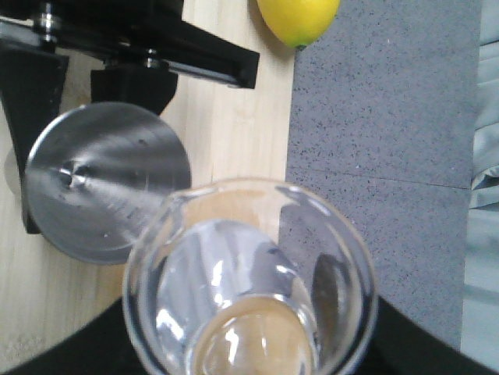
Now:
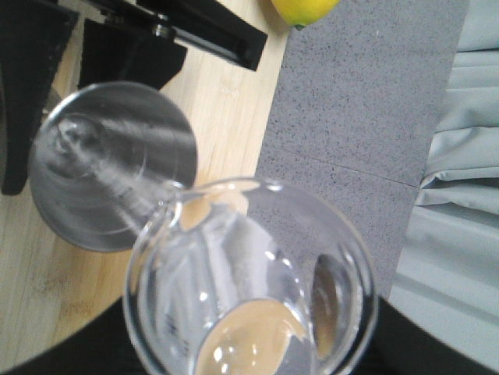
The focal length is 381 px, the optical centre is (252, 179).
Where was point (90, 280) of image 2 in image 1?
hidden
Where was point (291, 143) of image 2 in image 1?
[318, 161]
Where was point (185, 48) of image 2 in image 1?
[176, 75]
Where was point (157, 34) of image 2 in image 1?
[149, 67]
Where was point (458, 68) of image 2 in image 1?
[485, 60]
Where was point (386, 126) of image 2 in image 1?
[418, 130]
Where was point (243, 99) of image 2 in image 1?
[260, 125]
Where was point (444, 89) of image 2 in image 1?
[475, 84]
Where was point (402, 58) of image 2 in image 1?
[421, 61]
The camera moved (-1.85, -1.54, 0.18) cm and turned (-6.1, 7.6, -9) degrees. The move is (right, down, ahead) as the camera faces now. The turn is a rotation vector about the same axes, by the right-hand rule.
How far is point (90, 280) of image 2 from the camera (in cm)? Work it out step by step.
In image 1: hidden, so can't triangulate
Depth by eye ≈ 25.4 cm
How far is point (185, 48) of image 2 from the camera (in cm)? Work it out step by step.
In image 1: (176, 75)
Lens distortion: small
With the camera's turn undone = (176, 75) rotated by (6.1, -7.6, 9) degrees = (140, 10)
Disparity in x = 140 − 185 = -45 px
Pixels from centre = 140 − 252 = -112 px
Depth = (focal length × move right − pixels from centre × move ahead) / disparity = (381 × (-1.85) − (-112) × 0.18) / (-45) = (-704.85 − (-20.16)) / (-45) = -684.69 / (-45) = 15.2 cm
